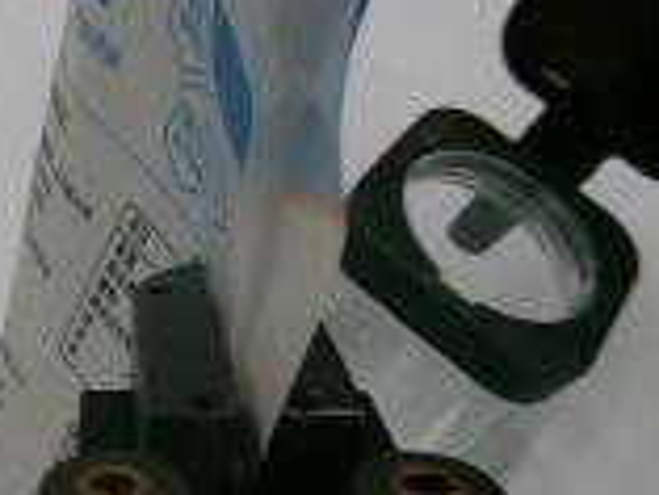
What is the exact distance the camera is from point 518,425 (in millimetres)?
332

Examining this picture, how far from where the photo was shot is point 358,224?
234mm

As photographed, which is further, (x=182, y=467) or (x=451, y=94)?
(x=451, y=94)

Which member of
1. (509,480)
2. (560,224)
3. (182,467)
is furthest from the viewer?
(509,480)

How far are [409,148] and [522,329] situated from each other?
0.191 feet

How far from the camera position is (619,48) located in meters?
0.27

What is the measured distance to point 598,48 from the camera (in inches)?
10.82

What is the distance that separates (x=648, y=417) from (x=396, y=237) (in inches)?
6.80

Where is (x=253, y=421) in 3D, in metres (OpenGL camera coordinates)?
(-0.007, -0.016, -0.086)

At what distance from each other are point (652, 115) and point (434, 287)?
88 millimetres

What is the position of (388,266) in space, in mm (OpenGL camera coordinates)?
(13, -5, -231)

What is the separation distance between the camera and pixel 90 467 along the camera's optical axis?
7.4 cm

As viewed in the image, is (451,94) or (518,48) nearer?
(518,48)

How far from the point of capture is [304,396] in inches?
3.43

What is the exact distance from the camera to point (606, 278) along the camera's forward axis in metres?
0.26

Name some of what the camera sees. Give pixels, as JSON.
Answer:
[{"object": "pouch", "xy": [186, 98]}, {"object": "clear square jar", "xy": [468, 270]}]

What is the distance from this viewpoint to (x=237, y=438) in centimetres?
8.2

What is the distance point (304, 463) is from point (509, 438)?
254 millimetres
